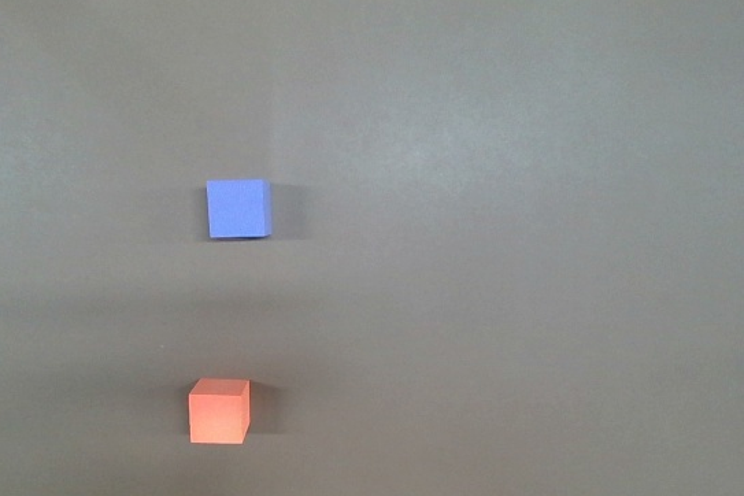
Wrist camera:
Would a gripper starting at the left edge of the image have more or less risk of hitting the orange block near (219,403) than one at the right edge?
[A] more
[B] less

[A] more

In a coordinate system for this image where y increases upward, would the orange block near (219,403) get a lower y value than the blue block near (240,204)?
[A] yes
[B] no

[A] yes

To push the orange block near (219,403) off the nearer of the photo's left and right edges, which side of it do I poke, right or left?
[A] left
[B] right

[B] right

